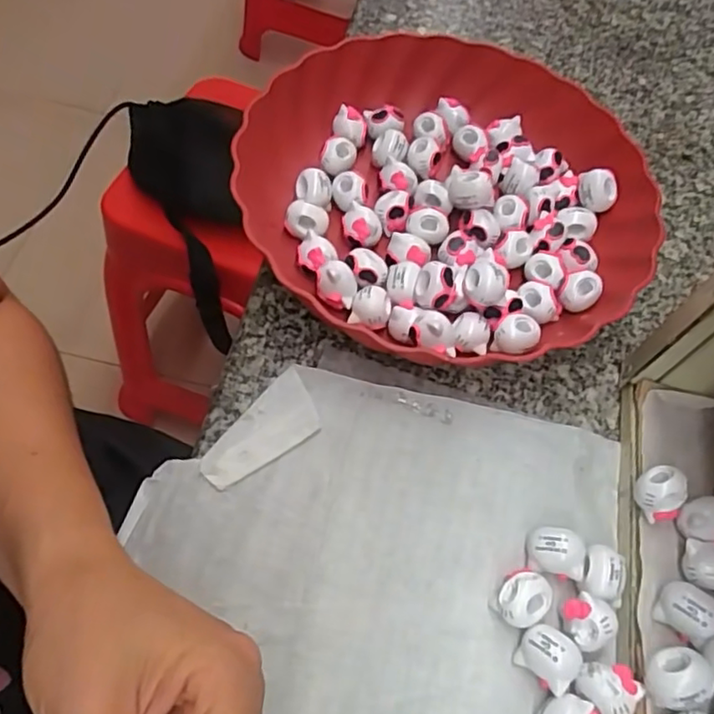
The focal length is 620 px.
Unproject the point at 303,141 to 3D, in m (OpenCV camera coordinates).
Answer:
(-0.034, -0.136, 0.390)

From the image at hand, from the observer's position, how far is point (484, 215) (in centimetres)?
37.7

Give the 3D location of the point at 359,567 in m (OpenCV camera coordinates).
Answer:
(0.001, 0.097, 0.285)

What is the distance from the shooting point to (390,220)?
375 mm

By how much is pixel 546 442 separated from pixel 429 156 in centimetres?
19.9

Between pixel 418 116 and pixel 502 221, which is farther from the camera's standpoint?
pixel 418 116

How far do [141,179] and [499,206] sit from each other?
500mm

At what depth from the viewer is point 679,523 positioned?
0.290 m

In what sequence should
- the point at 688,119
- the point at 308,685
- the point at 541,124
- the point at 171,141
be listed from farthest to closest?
the point at 171,141, the point at 688,119, the point at 541,124, the point at 308,685

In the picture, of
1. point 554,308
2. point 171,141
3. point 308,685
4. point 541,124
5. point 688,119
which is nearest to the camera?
point 308,685

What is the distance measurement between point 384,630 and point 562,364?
0.179 meters

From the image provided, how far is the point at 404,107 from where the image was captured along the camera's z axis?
1.400 feet

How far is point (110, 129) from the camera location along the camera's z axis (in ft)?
2.560

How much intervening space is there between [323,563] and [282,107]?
26.6cm

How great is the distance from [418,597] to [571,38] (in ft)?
1.570

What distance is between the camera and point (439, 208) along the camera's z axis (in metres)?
0.378

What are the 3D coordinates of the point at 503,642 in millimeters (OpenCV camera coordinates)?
(66, 127, 275)

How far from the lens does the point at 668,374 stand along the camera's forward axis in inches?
12.62

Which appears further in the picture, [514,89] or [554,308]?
[514,89]

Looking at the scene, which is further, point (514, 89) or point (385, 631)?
point (514, 89)

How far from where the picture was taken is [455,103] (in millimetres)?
424

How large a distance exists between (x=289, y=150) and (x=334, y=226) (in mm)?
55

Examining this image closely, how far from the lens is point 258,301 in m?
0.356
